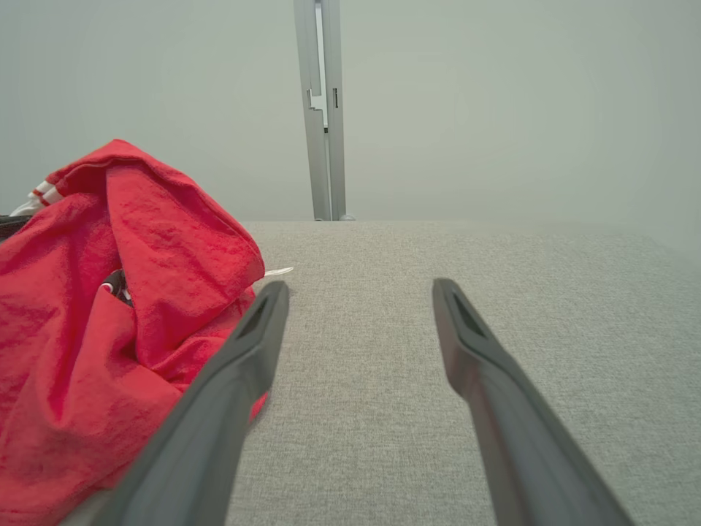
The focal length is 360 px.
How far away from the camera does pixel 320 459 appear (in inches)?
7.70

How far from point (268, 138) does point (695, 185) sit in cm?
81.6

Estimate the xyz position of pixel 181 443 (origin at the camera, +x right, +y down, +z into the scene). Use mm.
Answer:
(-30, 32, 62)

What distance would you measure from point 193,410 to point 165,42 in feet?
2.434

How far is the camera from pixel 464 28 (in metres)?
0.579

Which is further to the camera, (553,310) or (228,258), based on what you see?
(553,310)

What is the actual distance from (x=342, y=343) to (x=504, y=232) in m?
0.264

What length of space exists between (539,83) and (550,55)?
4.4 cm

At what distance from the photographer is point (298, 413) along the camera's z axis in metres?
0.217

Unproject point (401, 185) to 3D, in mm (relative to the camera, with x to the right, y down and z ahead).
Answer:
(100, -152, 708)

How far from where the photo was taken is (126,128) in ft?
2.233

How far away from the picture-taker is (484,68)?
60.3 cm

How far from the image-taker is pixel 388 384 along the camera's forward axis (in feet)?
0.769

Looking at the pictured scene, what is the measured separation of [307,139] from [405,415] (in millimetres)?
574

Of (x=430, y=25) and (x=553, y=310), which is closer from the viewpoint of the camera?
(x=553, y=310)

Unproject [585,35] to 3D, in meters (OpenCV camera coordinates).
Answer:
(0.381, -0.370, 0.569)

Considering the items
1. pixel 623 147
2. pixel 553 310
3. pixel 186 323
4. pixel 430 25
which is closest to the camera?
pixel 186 323

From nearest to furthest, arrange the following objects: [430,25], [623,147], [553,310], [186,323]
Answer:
[186,323] < [553,310] < [430,25] < [623,147]

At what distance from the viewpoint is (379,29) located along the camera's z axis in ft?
1.933

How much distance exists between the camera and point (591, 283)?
0.334m

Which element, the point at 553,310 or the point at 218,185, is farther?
the point at 218,185

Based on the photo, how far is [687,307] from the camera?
1.005 feet

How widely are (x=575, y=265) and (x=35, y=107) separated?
0.945m
